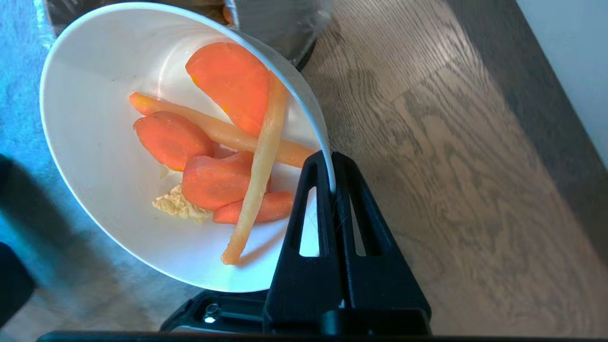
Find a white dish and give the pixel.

<90, 128>

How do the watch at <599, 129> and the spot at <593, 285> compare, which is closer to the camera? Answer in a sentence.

I don't see the watch anywhere in the frame.

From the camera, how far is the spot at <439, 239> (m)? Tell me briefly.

Roughly 0.643 m.

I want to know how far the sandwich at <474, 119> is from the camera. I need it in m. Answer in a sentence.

I can't spot any sandwich.

